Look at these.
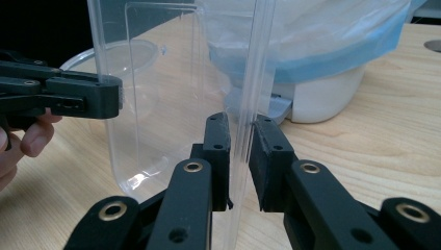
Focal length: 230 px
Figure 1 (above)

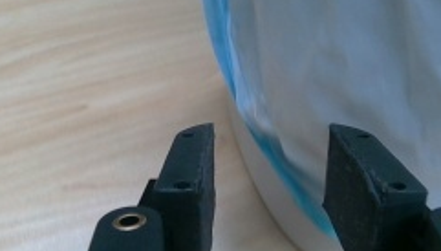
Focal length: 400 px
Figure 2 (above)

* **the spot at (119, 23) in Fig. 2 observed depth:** 12.5 inches
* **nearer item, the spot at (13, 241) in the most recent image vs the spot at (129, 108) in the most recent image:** the spot at (13, 241) in the most recent image
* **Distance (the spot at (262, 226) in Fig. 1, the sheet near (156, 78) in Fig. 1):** 5.3 inches
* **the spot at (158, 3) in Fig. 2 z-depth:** 13.3 inches
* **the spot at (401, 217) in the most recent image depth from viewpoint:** 2.9 inches
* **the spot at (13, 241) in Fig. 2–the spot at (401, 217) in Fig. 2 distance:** 7.6 inches
